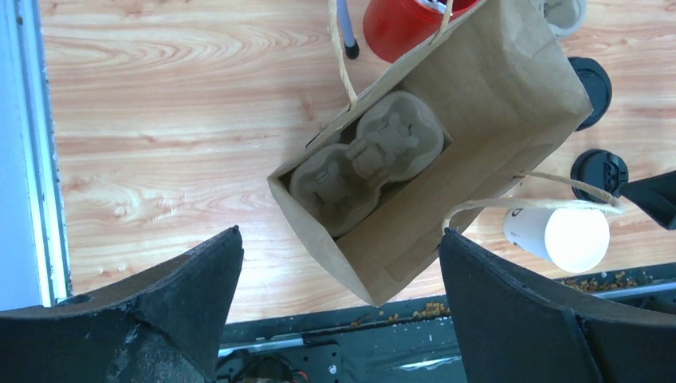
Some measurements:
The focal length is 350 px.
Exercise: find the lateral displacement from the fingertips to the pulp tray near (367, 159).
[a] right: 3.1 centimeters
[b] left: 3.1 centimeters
a
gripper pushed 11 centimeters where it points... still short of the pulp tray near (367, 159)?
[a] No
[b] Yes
b
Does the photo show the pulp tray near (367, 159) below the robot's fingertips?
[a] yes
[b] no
b
